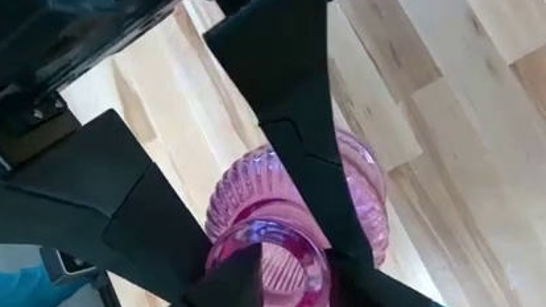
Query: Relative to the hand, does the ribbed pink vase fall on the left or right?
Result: left
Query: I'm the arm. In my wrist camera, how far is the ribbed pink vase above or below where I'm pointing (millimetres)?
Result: up by 9mm
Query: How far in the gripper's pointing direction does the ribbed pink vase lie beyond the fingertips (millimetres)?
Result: 14mm
